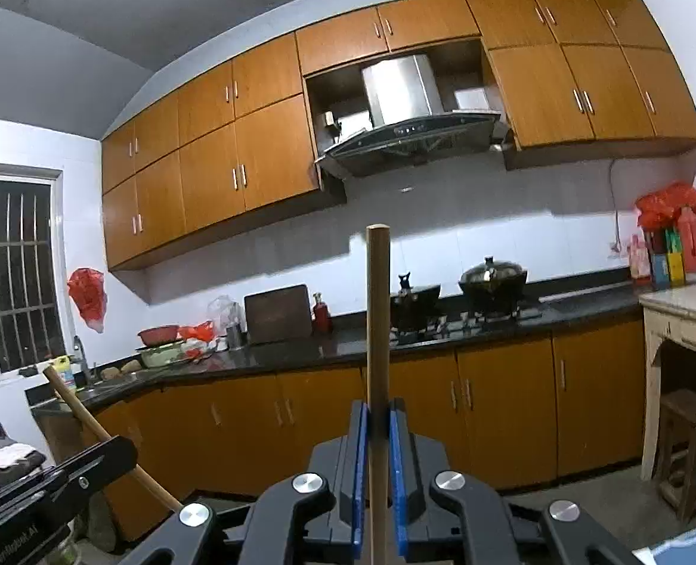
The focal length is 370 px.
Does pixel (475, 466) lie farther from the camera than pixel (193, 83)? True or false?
False
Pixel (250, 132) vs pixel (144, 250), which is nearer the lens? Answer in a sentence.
Depth-wise, of pixel (250, 132) and pixel (144, 250), the nearer is pixel (250, 132).
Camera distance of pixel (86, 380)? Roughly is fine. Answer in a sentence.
The distance from the camera to pixel (86, 380) is 1.7 meters.
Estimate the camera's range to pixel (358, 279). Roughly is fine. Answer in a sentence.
In camera coordinates, pixel (358, 279) has a depth of 2.0 meters.
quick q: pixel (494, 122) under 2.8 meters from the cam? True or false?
True
